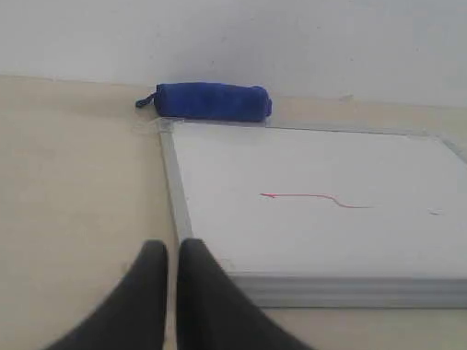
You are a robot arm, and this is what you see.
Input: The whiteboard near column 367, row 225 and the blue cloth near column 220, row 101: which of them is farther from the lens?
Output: Probably the blue cloth.
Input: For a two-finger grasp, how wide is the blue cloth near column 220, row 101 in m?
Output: 0.046 metres wide.
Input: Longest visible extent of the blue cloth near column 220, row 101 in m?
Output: It's about 0.165 metres long.
